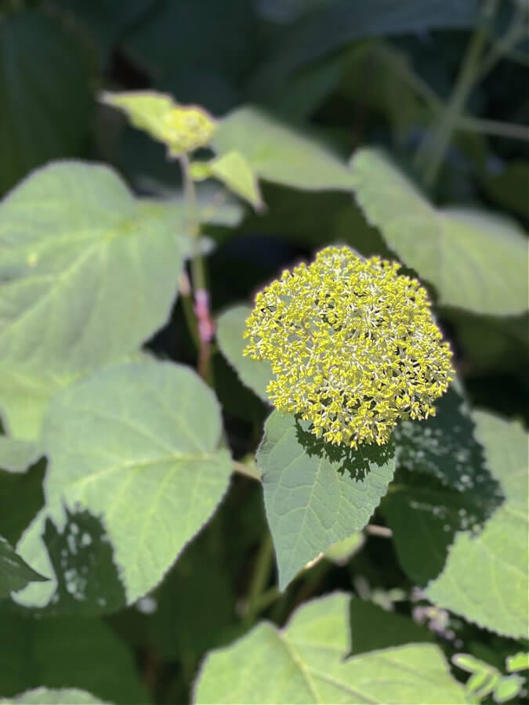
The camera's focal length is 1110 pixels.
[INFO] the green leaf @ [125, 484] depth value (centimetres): 46.0
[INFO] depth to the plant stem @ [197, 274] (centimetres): 55.0
